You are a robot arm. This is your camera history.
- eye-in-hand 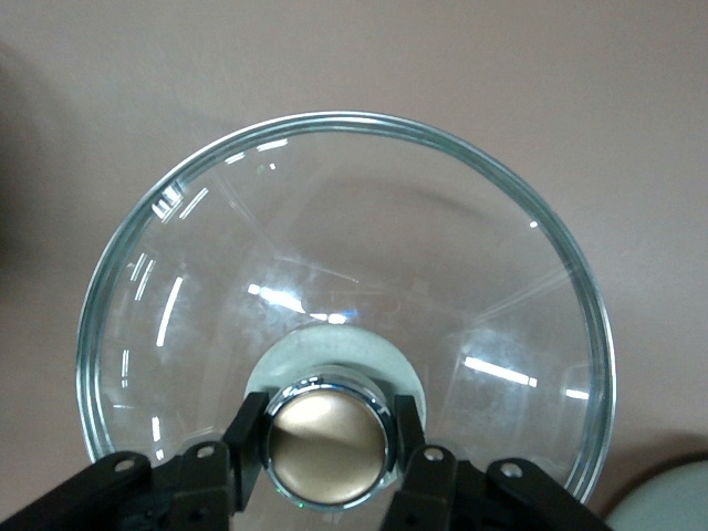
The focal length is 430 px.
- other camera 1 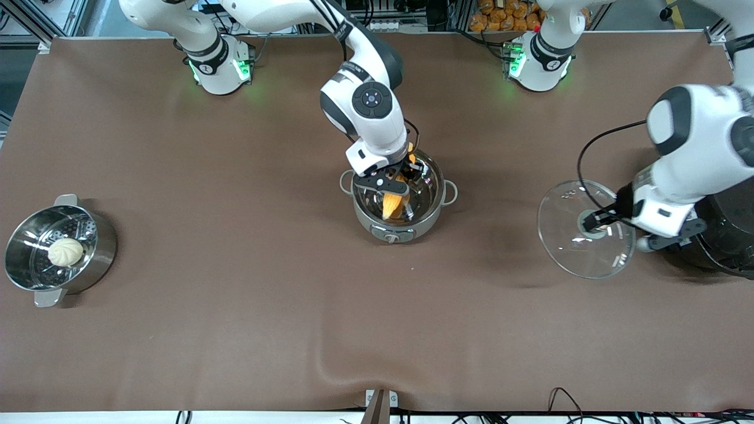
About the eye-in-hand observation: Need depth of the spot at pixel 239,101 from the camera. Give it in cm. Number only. 34
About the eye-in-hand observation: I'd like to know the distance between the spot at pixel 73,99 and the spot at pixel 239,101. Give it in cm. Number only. 13
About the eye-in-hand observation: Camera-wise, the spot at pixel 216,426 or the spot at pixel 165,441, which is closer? spot at pixel 165,441
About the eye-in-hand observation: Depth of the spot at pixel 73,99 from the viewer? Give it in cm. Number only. 33
